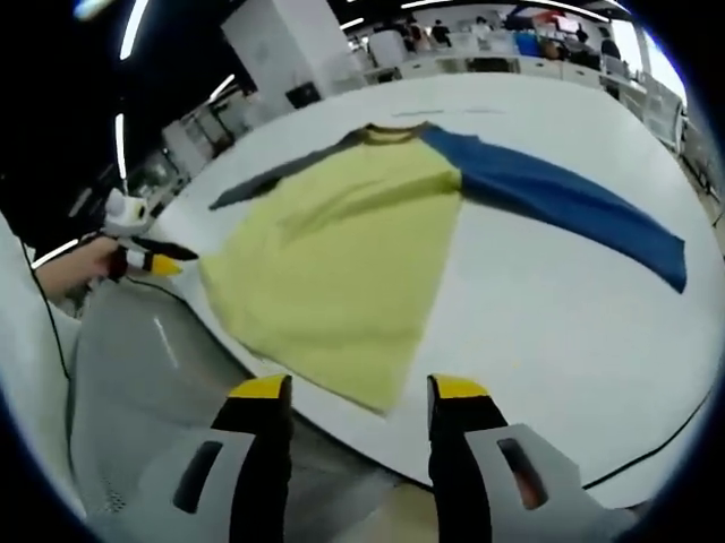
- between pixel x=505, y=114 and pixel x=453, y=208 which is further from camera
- pixel x=505, y=114
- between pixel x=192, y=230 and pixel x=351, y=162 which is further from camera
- pixel x=192, y=230
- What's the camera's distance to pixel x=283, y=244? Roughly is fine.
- Its depth is about 29 centimeters.
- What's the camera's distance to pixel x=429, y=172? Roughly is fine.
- Depth: 26 centimeters.
